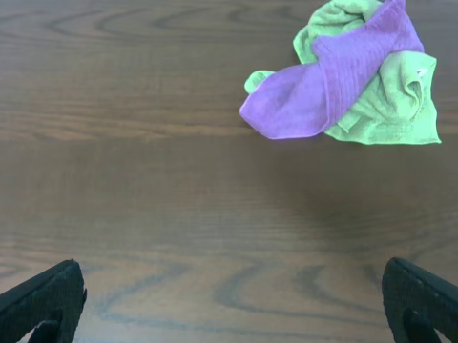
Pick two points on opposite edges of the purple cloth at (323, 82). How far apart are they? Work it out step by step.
Physical span ≈ 26.3 cm
Edge pixels: (260, 132), (408, 17)
Span in pixels = √((408 − 260)² + (132 − 17)²) = 187 px
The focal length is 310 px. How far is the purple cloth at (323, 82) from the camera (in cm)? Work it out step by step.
Depth = focal length × physical span ÷ span in pixels = 310 × 26.3 ÷ 187 = 43.6 cm
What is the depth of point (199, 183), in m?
0.409
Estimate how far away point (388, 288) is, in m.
0.093
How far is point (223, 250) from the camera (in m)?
0.371
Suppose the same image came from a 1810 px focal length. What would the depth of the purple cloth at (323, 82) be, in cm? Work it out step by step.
Depth = focal length × physical span ÷ span in pixels = 1810 × 26.3 ÷ 187 = 254.6 cm
